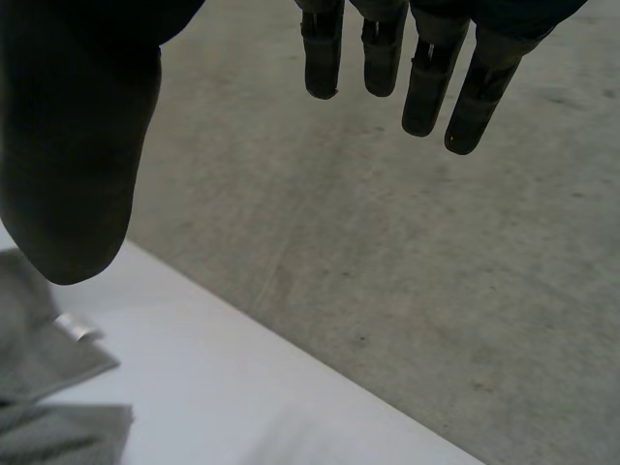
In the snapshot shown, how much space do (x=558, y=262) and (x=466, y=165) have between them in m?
0.204

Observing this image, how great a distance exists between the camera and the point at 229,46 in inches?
30.06

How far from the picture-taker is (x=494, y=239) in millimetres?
610

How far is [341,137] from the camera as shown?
27.21 inches

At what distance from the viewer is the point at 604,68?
0.558 m

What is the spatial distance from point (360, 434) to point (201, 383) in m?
0.247

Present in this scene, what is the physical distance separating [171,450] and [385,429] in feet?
1.101

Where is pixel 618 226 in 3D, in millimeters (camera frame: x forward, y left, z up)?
(554, -458, 5)

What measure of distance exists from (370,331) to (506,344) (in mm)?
218

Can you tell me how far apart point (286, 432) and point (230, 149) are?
0.519m

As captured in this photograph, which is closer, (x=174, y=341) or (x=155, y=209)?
(x=174, y=341)

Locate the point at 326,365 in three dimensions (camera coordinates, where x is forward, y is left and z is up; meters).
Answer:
(0.703, -0.038, -0.252)

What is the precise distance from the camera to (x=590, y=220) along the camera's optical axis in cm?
56.6

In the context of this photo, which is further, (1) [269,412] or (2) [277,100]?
(2) [277,100]

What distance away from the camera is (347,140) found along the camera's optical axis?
27.05 inches

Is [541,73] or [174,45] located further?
[174,45]

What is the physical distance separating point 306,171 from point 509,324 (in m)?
0.427

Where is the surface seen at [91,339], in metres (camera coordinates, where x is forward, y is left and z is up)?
(0.523, 0.297, -0.152)

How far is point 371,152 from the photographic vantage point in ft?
2.209

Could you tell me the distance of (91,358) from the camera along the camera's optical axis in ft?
1.607

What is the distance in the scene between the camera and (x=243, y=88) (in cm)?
75.4
